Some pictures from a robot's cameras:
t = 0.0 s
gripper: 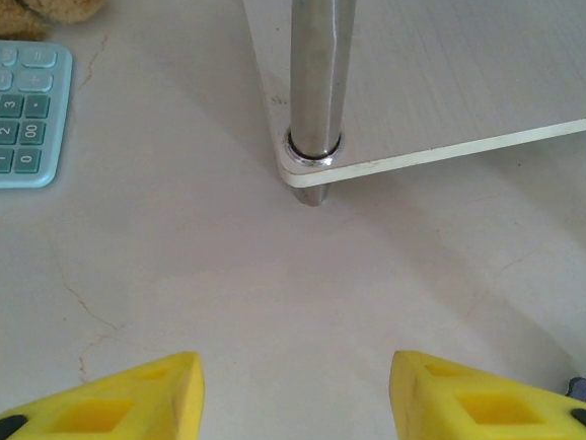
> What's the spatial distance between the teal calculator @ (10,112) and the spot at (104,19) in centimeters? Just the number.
11.0
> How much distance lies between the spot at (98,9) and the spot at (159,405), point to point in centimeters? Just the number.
33.6
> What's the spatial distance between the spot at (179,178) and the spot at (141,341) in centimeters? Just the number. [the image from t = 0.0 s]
10.9
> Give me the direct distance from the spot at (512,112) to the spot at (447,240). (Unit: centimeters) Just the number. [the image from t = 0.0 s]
8.5
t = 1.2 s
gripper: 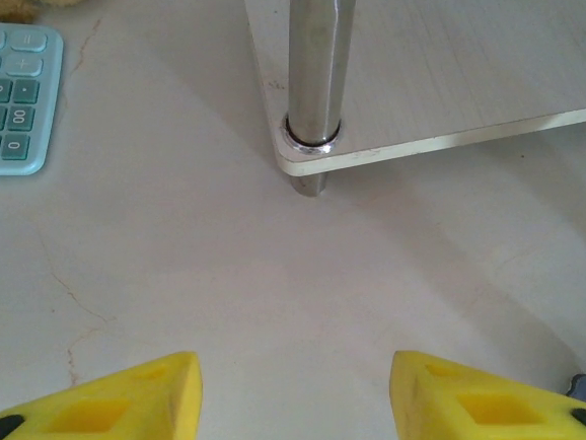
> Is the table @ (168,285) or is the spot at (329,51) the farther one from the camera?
table @ (168,285)
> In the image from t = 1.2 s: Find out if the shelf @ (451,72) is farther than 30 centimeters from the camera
no
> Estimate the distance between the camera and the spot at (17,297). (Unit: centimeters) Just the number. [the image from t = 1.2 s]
23.7
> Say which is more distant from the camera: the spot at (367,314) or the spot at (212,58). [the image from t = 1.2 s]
spot at (212,58)
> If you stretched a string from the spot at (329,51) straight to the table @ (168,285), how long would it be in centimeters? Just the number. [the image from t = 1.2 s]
16.1
